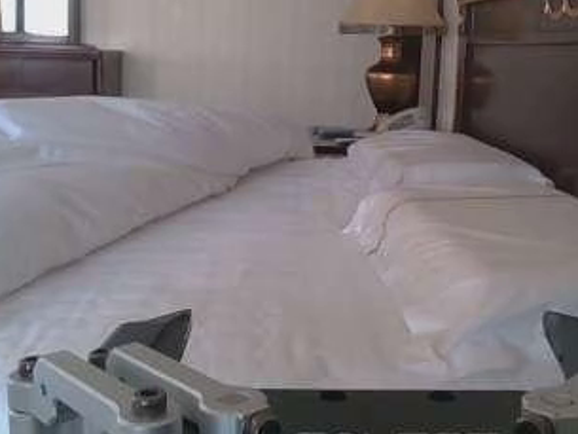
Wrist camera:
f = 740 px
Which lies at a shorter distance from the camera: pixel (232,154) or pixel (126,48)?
pixel (232,154)
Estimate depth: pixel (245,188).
1.91 m
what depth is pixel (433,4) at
2.83 m
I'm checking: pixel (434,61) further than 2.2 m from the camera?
yes
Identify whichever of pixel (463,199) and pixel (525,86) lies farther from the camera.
pixel (525,86)
